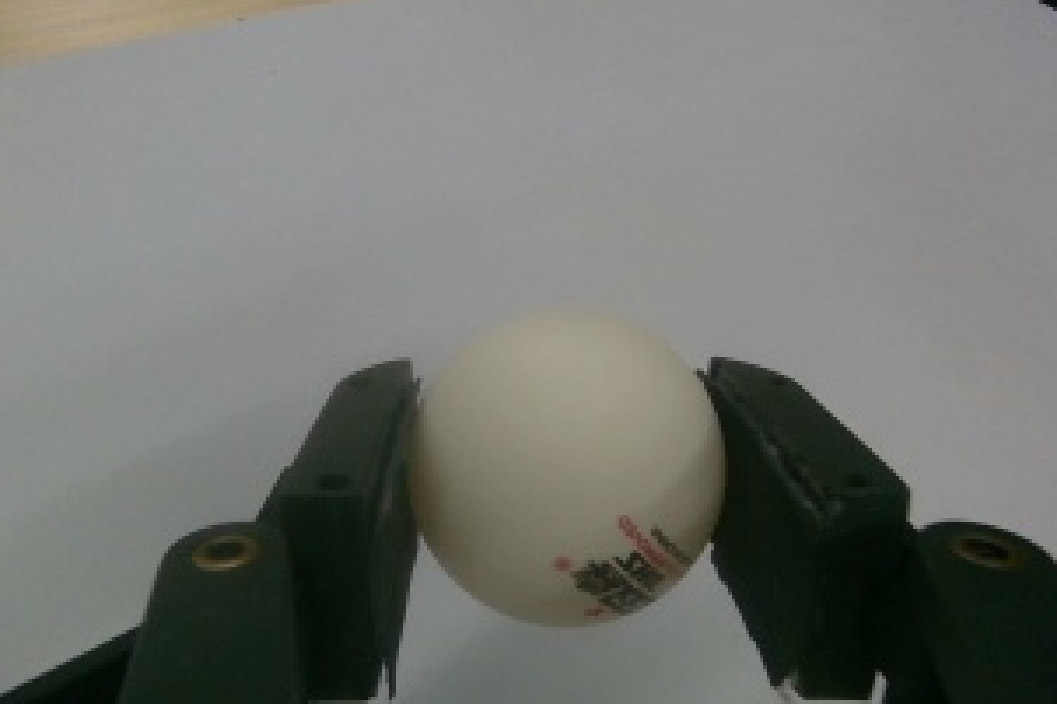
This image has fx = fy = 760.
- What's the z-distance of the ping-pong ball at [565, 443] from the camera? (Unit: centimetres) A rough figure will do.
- Roughly 7 centimetres
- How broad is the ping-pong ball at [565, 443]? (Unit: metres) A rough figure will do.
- Roughly 0.03 metres
